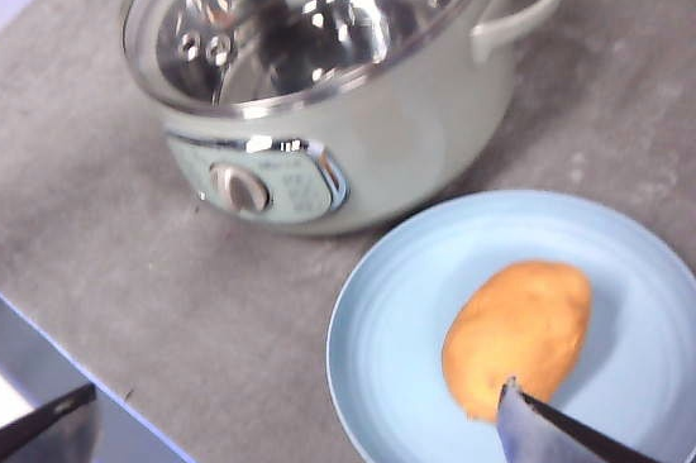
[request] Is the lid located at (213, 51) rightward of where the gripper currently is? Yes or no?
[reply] no
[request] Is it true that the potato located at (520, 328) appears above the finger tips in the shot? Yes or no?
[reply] yes
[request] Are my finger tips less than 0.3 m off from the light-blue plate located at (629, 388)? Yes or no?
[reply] yes
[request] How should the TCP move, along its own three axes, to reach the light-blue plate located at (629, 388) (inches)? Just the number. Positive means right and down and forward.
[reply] (6.7, 3.3, 5.6)
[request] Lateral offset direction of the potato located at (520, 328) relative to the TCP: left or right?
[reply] right
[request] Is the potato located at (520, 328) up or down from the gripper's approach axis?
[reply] down
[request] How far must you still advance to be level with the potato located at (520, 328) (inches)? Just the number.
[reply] 5.3
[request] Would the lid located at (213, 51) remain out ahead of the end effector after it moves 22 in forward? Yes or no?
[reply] no
